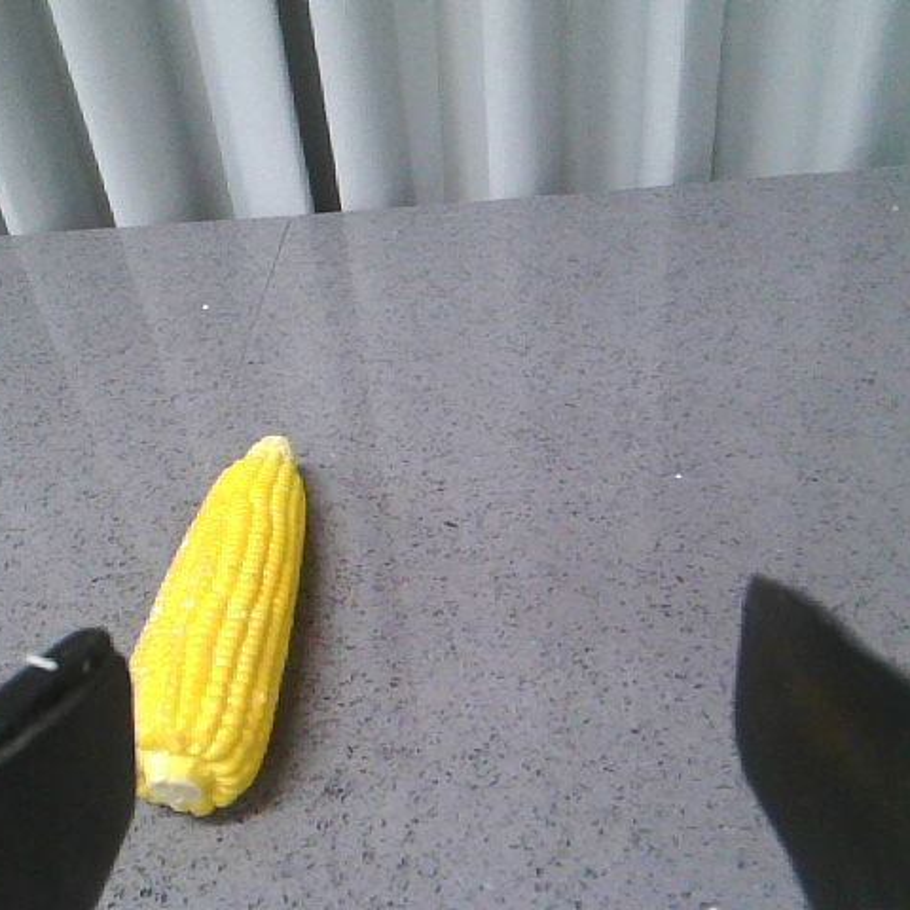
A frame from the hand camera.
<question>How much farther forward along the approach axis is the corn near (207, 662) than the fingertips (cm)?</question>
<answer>About 15.9 centimetres.</answer>
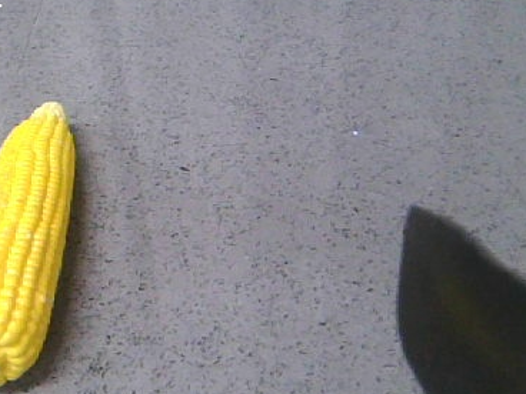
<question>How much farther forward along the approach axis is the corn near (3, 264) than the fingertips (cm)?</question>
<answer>About 16.4 centimetres.</answer>
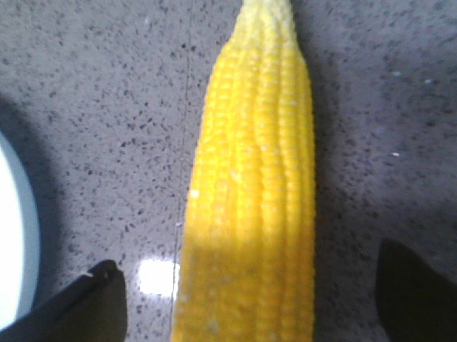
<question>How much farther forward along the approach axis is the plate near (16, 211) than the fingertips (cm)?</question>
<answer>About 6.5 centimetres.</answer>
